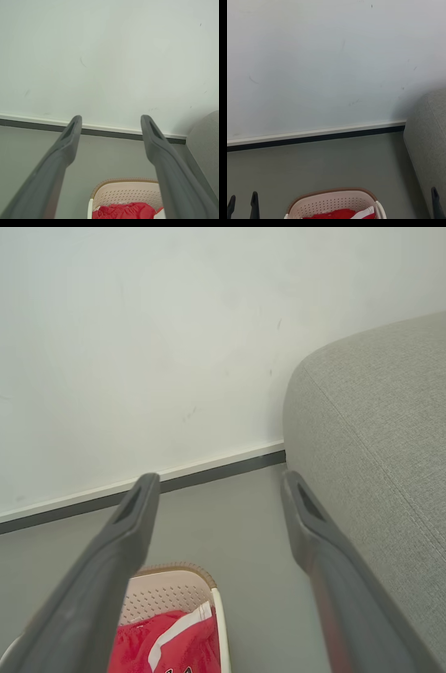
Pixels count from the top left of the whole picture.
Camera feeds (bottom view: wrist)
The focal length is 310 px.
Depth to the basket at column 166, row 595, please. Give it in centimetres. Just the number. 50.7
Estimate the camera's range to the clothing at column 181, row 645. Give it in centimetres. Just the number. 39.9
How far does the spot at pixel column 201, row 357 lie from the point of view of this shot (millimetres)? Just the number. 644
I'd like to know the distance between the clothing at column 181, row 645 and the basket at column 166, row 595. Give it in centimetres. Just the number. 11.6
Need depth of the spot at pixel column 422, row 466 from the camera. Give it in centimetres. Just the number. 27.2
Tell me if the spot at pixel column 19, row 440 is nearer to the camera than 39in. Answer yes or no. Yes.
